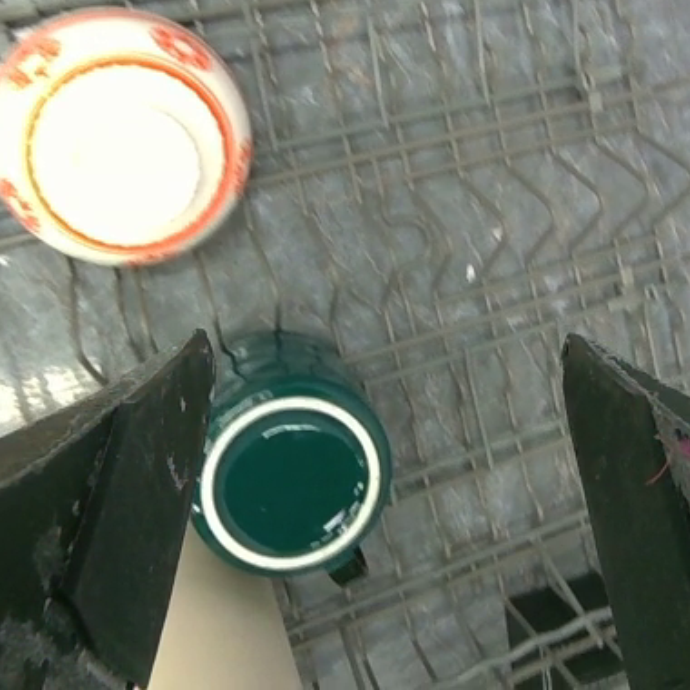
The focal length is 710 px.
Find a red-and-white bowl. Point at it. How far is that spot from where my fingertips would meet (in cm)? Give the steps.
Where the fingertips would meet: pixel (387, 355), depth ≈ 14.9 cm
Red-and-white bowl: pixel (115, 137), depth ≈ 26.5 cm
Ahead = object depth − fingertip depth = 26.5 − 14.9 = 11.6 cm
Right of the fingertips ≈ -10.3 cm
Down from the fingertips ≈ -6.5 cm
Total distance = √(ahead² + right² + down²) = √(11.6² + (-10.3)² + (-6.5)²) = 16.8 cm
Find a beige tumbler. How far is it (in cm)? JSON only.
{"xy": [227, 636], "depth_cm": 26.4}
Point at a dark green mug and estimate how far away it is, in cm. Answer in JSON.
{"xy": [287, 478], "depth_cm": 27.5}
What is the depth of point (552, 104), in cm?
40.4
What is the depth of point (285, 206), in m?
0.363
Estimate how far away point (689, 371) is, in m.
0.444
